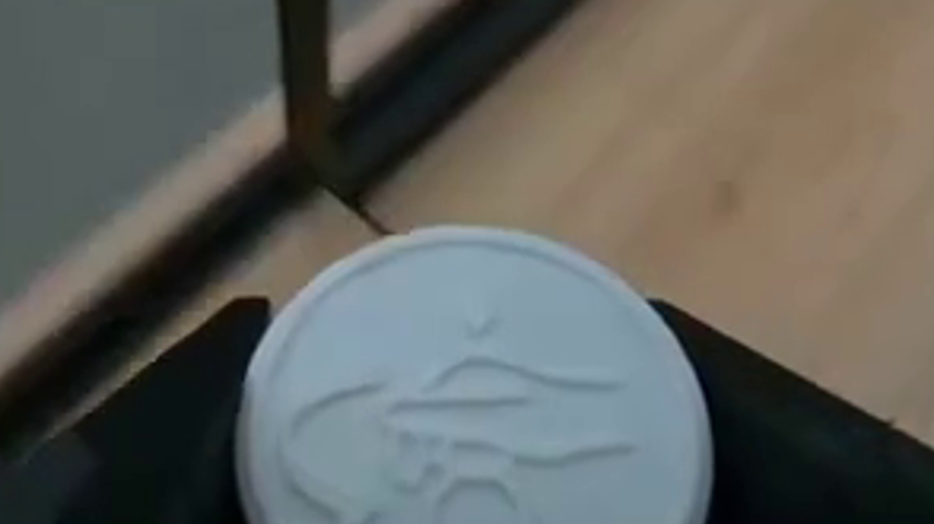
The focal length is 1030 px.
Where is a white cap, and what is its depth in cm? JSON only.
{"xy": [474, 436], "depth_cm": 7.9}
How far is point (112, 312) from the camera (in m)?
0.21
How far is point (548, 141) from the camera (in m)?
0.26
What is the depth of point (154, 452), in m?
0.07
